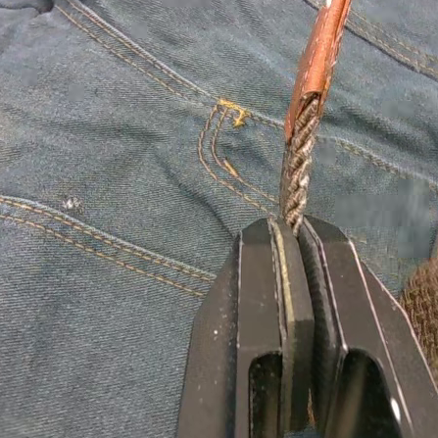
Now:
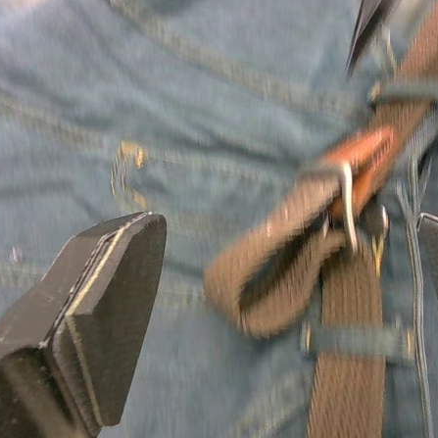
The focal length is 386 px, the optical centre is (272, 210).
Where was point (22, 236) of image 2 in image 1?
[79, 186]
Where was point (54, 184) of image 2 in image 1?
[131, 131]
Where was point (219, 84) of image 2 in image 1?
[358, 47]
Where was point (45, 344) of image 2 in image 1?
on the gripper
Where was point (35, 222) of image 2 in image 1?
[99, 172]
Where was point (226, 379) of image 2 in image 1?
hidden
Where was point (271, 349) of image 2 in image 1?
hidden
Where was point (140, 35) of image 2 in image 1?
out of view
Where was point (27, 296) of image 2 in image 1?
on the gripper
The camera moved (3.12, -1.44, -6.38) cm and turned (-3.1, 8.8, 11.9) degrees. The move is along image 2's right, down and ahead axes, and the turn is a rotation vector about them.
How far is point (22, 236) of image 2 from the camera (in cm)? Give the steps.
In image 1: (79, 186)
Lens distortion: too large to triangulate
Estimated depth ≈ 22.6 cm
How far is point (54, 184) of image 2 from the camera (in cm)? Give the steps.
In image 1: (131, 131)
Lens distortion: small
Corrected for the turn = (131, 131) rotated by (3.1, -8.8, -11.9) degrees = (40, 142)
Parallax in y = 142 - 184 = -42 px
Pixels from centre = 142 - 210 = -68 px
Depth = (focal length * move down - pixels from centre * move ahead) / parallax = (386 * (-1.44) - (-68) * (-6.38)) / (-42) = (-555.84 - 433.84) / (-42) = -989.68 / (-42) = 23.6 cm
